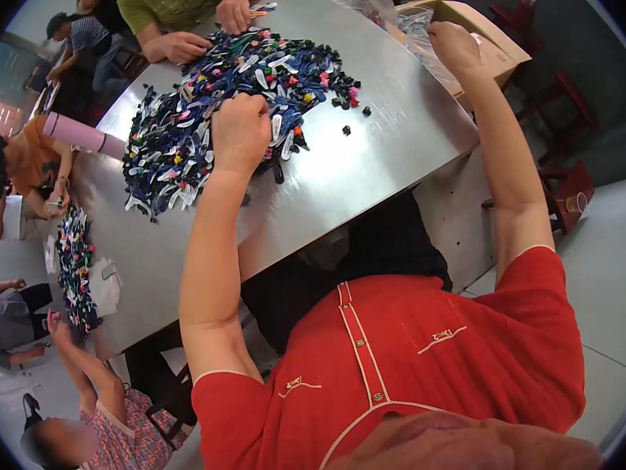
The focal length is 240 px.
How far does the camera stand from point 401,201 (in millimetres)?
475

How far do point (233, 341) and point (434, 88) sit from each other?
509mm

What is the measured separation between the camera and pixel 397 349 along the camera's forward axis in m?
0.232

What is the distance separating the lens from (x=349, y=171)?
1.063 meters

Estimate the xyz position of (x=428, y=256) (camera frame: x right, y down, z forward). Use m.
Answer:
(0.235, 0.044, 0.452)

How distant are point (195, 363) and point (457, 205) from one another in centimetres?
117.4

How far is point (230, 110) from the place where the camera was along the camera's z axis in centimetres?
27.0

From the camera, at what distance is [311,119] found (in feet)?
3.466

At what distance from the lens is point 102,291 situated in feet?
1.373

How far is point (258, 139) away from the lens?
0.283 metres

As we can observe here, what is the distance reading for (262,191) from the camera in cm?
35.6

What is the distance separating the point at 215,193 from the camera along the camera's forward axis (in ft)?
0.892

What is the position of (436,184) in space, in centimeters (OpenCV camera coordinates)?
(58.3, -23.9, 101.2)

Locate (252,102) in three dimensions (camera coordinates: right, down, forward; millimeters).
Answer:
(-82, -179, 284)
